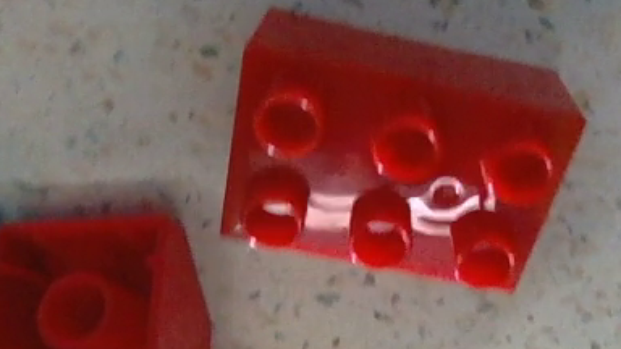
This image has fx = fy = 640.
Any idea how wide the red lego located at (x=388, y=151) is (cm)? -> 4.6 centimeters
